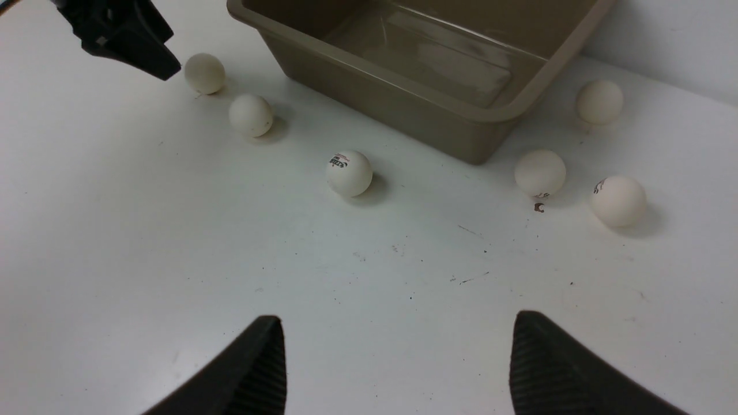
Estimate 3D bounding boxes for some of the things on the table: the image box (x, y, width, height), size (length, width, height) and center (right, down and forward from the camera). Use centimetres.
1. white ping pong ball: [591, 176, 56, 51], [3.8, 2.9, 3.6], [19.6, -0.1, 41.1] cm
2. white ping pong ball: [514, 149, 52, 49], [3.9, 2.8, 3.7], [14.0, -2.3, 43.2] cm
3. white ping pong ball: [326, 150, 47, 48], [3.7, 2.7, 3.9], [-1.6, -2.4, 44.7] cm
4. white ping pong ball: [576, 80, 48, 45], [3.7, 2.4, 3.7], [20.9, -9.2, 47.7] cm
5. white ping pong ball: [229, 94, 44, 43], [3.9, 2.8, 3.8], [-11.0, -8.0, 49.8] cm

